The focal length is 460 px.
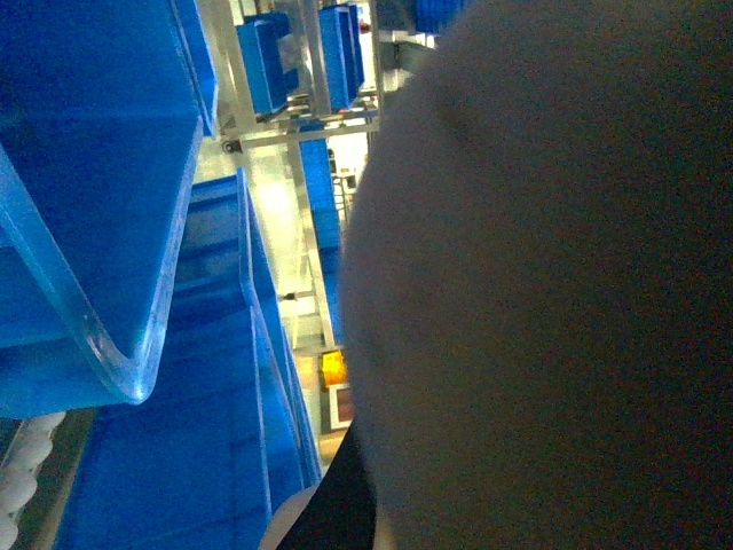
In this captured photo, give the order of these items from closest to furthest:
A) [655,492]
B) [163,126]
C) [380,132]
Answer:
1. [655,492]
2. [380,132]
3. [163,126]

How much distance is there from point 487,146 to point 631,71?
1.6cm

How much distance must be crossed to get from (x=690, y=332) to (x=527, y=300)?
0.050ft

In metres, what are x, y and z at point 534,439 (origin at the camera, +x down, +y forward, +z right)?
(0.017, 0.049, 0.017)

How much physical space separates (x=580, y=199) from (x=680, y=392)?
21 mm

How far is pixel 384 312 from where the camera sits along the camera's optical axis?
6.2 cm

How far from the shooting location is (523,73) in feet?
0.174

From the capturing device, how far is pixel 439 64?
61 millimetres

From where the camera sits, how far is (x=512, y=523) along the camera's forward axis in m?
0.051

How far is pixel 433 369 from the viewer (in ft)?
0.187

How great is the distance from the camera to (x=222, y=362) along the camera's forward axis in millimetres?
528

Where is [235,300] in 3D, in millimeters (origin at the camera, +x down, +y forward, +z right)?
(22, 615, -187)

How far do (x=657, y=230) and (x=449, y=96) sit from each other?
0.029 m

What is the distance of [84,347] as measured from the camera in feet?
0.606

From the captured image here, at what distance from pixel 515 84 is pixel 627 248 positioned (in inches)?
0.89

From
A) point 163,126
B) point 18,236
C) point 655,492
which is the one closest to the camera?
point 655,492

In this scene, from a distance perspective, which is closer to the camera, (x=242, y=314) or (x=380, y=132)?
(x=380, y=132)

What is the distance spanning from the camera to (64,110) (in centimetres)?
52.0

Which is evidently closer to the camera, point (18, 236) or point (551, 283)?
point (551, 283)

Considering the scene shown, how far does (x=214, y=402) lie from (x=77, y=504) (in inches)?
5.62

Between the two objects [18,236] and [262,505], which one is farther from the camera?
[262,505]

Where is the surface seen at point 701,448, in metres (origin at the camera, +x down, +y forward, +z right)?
(0.016, 0.044, 0.031)

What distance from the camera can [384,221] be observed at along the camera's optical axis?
0.205ft
